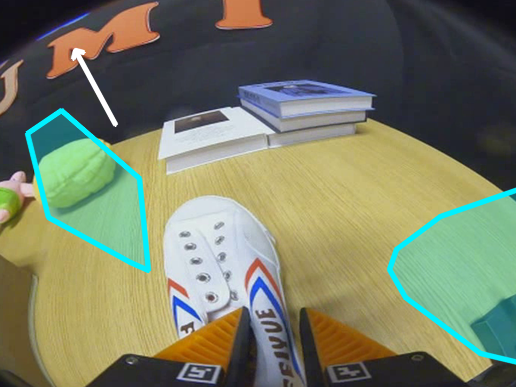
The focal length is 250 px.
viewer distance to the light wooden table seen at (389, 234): 8.1 inches.
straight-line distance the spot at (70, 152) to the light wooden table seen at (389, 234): 18.2 inches.
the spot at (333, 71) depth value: 29.2 inches.
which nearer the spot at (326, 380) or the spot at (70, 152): The spot at (326, 380).
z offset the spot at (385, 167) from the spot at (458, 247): 5.3 inches.
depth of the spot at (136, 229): 10.9 inches.
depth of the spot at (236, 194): 11.7 inches.
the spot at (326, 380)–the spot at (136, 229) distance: 11.0 inches.
